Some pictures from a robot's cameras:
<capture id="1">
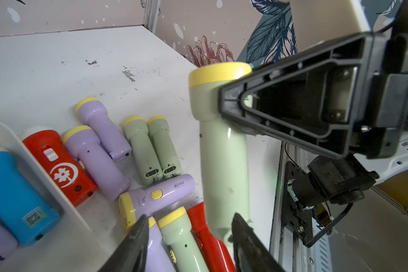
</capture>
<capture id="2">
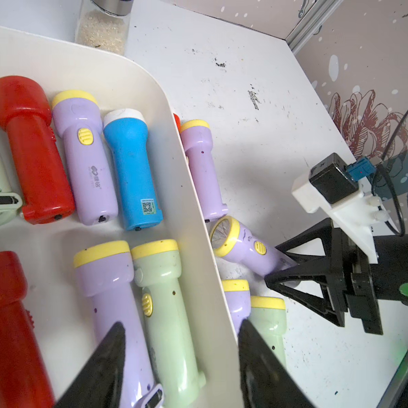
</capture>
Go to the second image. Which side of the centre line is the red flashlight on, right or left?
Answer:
left
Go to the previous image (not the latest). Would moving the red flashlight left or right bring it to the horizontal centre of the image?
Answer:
right
